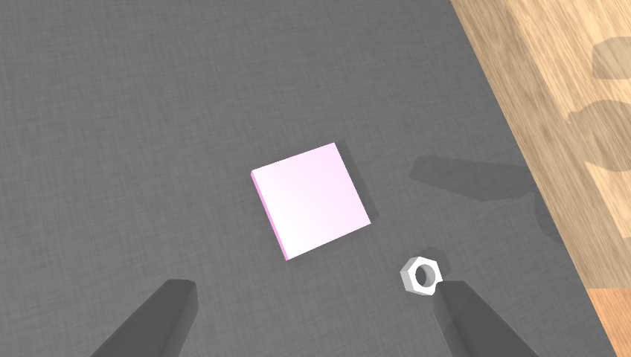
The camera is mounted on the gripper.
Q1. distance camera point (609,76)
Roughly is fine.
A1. 54 cm.

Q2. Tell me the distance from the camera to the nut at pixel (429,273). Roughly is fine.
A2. 23 cm.

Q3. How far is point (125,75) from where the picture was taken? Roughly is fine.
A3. 22 cm.

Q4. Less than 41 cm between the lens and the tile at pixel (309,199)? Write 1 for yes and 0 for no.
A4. 1

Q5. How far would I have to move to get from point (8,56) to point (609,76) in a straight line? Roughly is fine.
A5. 66 cm.

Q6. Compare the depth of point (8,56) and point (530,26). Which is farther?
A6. Point (530,26).

